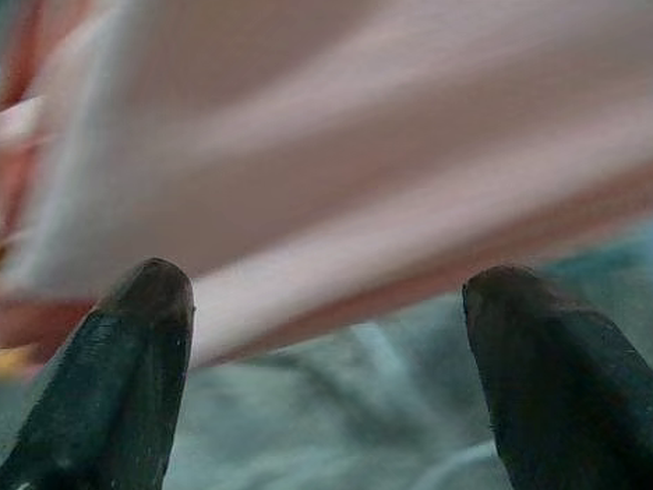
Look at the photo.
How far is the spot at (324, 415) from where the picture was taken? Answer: Its depth is about 0.958 meters.
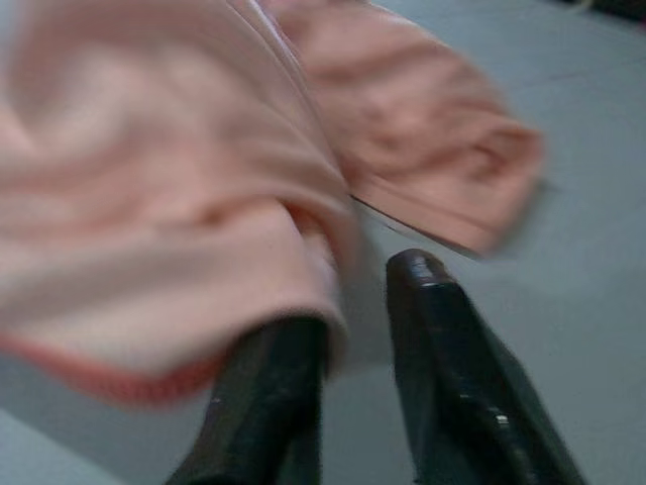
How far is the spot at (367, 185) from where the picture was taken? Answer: Its depth is about 0.197 meters.
